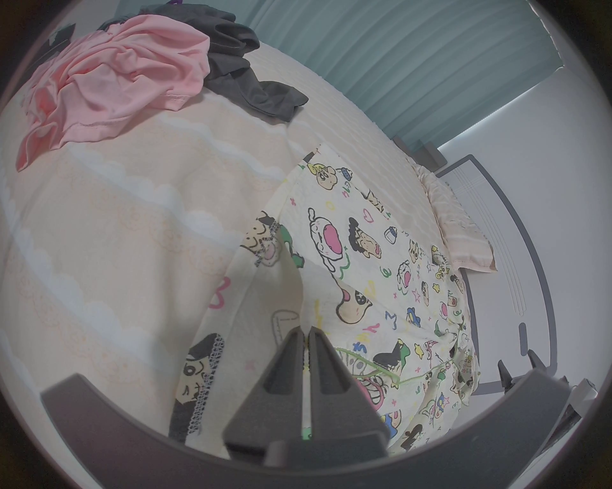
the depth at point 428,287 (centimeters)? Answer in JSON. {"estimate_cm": 26}
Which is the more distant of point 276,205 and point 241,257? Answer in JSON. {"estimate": "point 276,205"}
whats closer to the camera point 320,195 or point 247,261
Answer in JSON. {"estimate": "point 247,261"}
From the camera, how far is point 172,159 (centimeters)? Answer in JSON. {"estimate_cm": 9}
